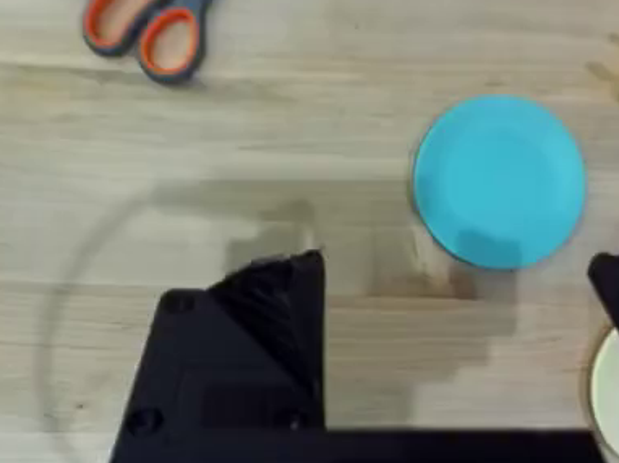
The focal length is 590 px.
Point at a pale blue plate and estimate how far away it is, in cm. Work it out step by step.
Position in the image: (499, 165)
Edge pixels: (499, 96), (499, 267)
Apparent span = 267 - 96 = 171 px
Actual span ≈ 11.3 cm
Distance = focal length * actual span / apparent span = 590 * 11.3 / 171 = 39.0 cm
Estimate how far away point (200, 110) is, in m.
0.382
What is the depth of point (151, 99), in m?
0.380
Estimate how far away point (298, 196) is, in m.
0.384
